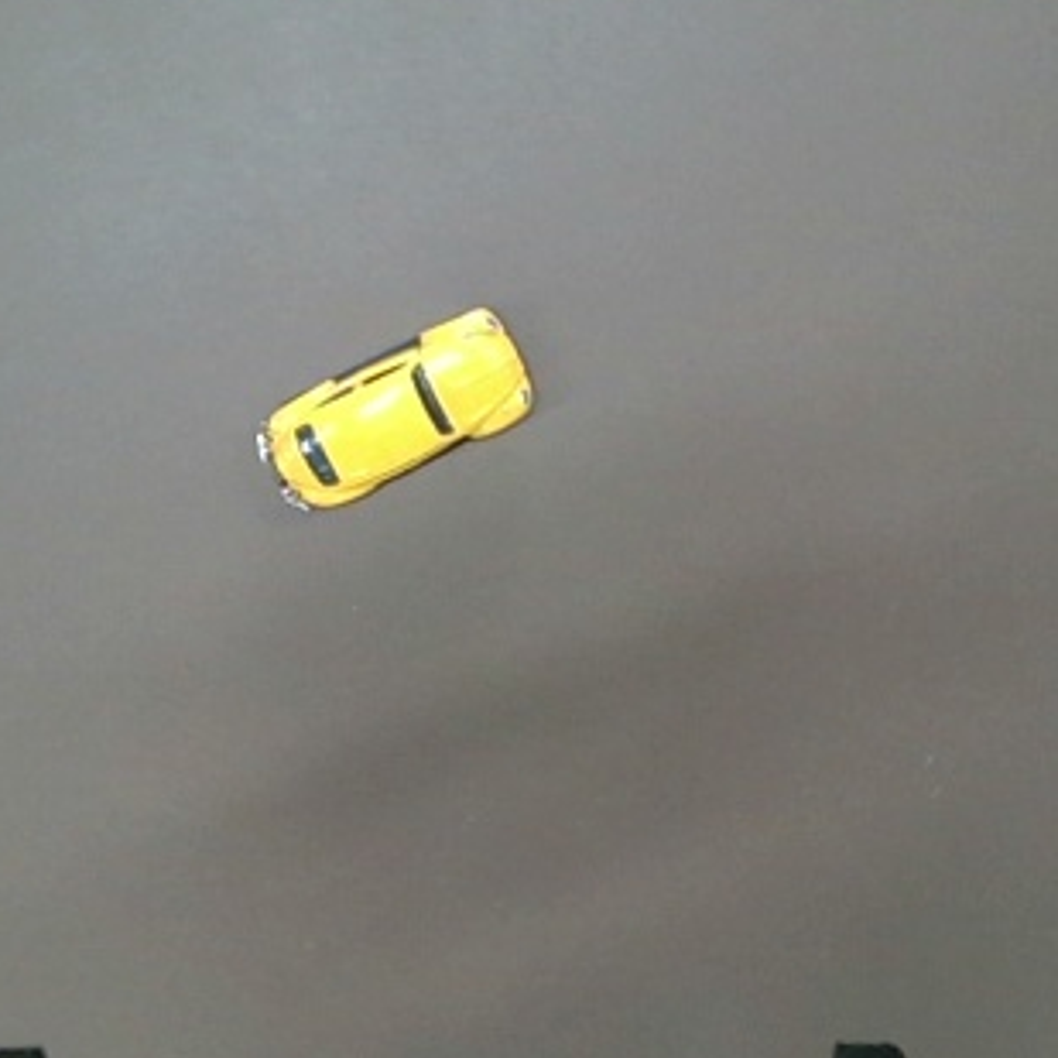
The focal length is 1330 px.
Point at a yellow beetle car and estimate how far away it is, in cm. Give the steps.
Pixel: (443, 388)
Endpoints: (276, 468), (518, 355)
Apparent span = sqrt((518 - 276)^2 + (468 - 355)^2) = 267 px
Physical span: about 10.5 cm
Distance from the camera = focal length * physical span / apparent span = 1330 * 10.5 / 267 = 52.3 cm
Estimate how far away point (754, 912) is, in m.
0.606
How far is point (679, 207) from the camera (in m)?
0.528
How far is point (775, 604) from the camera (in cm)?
57.1
